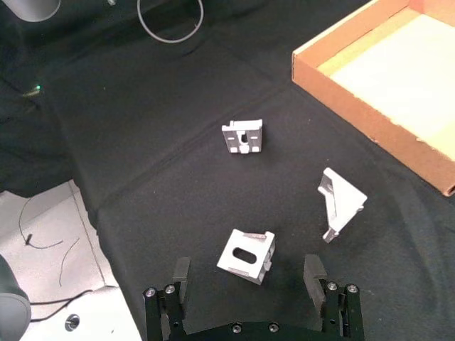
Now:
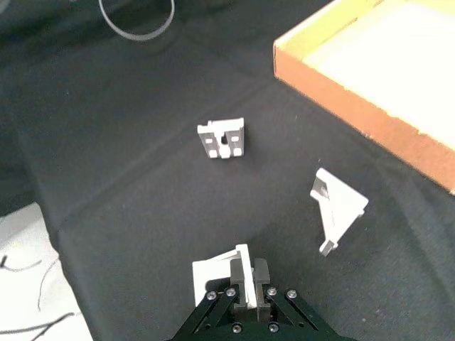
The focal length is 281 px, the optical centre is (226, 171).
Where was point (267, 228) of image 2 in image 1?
[278, 216]
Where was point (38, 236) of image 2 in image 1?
[59, 217]
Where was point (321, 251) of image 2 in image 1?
[324, 238]
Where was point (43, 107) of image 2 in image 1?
[82, 101]
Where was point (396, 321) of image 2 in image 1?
[384, 300]
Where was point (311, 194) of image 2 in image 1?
[319, 189]
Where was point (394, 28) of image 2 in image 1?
[407, 40]
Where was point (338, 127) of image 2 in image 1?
[347, 131]
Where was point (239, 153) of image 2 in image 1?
[257, 150]
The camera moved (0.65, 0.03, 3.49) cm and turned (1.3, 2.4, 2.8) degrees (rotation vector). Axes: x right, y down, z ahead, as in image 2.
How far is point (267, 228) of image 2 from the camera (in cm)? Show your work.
Match in image 1: (278, 216)
Lens distortion: small
With the camera's turn undone = (278, 216) rotated by (-1.3, -2.4, -2.8) degrees = (268, 220)
Shift in y = 220 − 228 = -8 px, too small to triangulate
Depth by eye ≈ 22.2 cm
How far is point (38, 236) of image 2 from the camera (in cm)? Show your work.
Match in image 1: (59, 217)
Lens distortion: small
With the camera's turn undone = (59, 217) rotated by (-1.3, -2.4, -2.8) degrees = (45, 234)
Shift in x = 45 − 38 = 7 px, too small to triangulate
Depth by eye ≈ 96.1 cm
